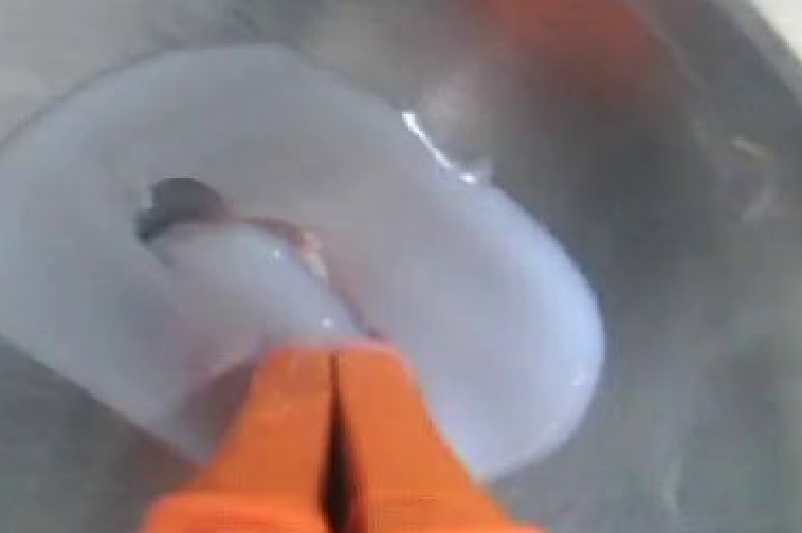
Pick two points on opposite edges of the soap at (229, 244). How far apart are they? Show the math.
True span ~ 7.1 cm
Endpoints: (36, 117), (546, 453)
Apparent span = sqrt((546 - 36)**2 + (453 - 117)**2) = 611 px
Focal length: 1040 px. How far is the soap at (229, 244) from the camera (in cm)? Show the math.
Distance from the camera = focal length * true span / apparent span = 1040 * 7.1 / 611 = 12.1 cm
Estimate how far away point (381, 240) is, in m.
0.119
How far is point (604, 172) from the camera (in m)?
0.119
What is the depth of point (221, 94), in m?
0.115
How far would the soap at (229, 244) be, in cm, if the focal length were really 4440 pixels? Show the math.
Distance from the camera = focal length * true span / apparent span = 4440 * 7.1 / 611 = 51.6 cm
